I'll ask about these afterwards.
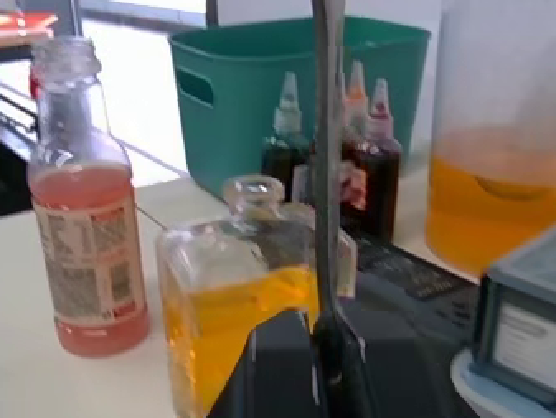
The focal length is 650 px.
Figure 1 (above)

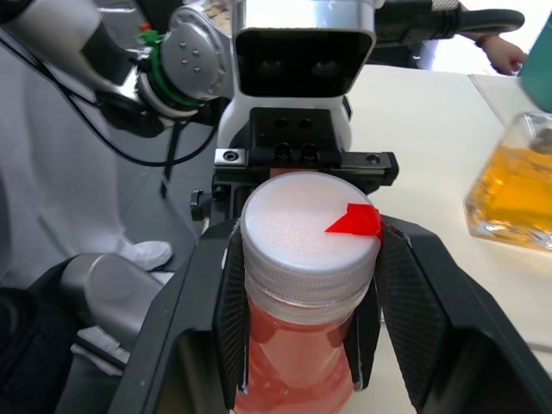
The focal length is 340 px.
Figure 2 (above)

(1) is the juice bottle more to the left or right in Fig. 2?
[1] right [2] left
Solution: 1
